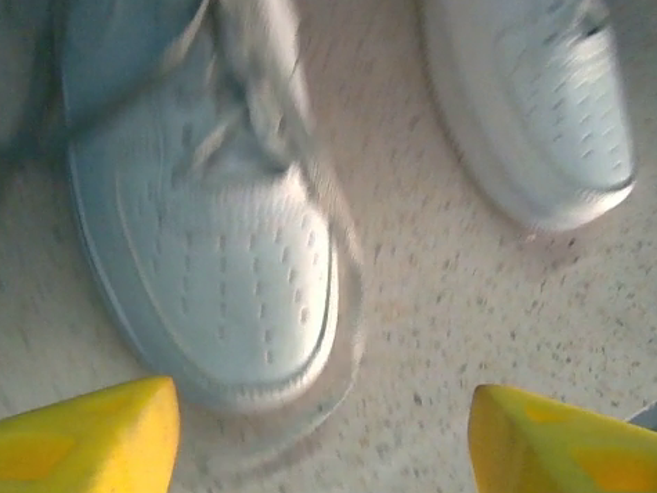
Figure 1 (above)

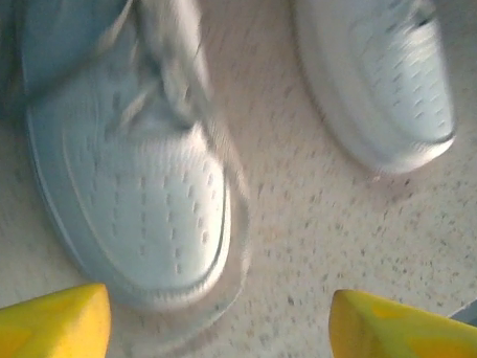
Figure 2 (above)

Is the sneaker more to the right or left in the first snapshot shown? right
